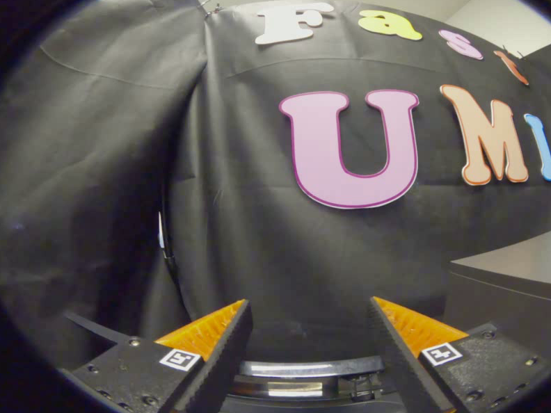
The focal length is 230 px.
Question: I'm wondering how far the spot at (321, 190) is from the spot at (456, 177). Report lengths in centimeters. Reply in plain English.
Answer: roughly 26.2 cm

Question: I'd like the distance from the camera to the spot at (469, 176). Report lengths in centimeters. Reply in plain English.
Answer: 31.4 cm or so.

Question: How long would a straight line from the spot at (421, 140) to the spot at (424, 240) be in centimeters? Reply in plain English.
Answer: They're about 20.9 cm apart.

Question: Quick check: how far is the spot at (338, 151) from the spot at (469, 176) in centimeters? Reply in plain English.
Answer: That's roughly 27.0 cm.

Question: How far away from the viewer does the spot at (338, 151) sit in centimeters? Reply in plain English.
Answer: 35.4 cm.

Question: Give the depth of the spot at (421, 140) relative to the camera. Report lengths in centimeters. Reply in plain English.
Answer: 33.8 cm.

